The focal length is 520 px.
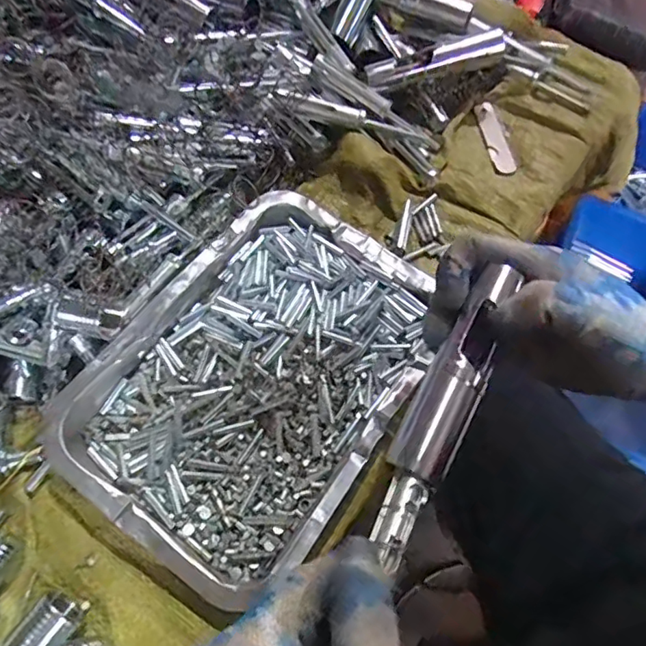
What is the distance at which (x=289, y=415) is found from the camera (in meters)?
0.354

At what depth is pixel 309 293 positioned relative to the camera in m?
0.390

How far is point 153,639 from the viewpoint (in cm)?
30.3

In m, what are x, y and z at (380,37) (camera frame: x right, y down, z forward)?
(0.055, -0.276, 0.505)

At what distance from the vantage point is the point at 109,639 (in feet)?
1.002

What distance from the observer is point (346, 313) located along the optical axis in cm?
38.1

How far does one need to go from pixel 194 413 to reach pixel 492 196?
11.59 inches

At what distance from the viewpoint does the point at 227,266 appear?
1.278 feet

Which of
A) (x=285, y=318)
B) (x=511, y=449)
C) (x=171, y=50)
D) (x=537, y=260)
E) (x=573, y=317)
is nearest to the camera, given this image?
(x=573, y=317)

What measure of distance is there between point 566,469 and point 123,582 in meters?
0.385

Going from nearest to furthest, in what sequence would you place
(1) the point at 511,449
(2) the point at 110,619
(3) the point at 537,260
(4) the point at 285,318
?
1. (3) the point at 537,260
2. (2) the point at 110,619
3. (4) the point at 285,318
4. (1) the point at 511,449

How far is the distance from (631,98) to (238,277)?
0.426 meters

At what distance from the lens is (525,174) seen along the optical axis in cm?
45.5

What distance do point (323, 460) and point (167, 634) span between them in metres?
0.134

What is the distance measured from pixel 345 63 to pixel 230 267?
22.6 centimetres

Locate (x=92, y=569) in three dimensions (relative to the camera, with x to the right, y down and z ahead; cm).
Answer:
(-14.1, 15.1, 31.9)

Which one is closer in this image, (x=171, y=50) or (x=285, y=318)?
(x=285, y=318)

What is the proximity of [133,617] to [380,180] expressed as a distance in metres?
0.356

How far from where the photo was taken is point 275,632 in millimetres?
178

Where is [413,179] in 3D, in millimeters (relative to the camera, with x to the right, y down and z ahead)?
(77, -122, 445)

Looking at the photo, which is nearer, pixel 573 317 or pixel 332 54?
pixel 573 317

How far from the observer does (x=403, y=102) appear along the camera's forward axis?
18.39 inches

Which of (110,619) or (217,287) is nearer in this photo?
(110,619)
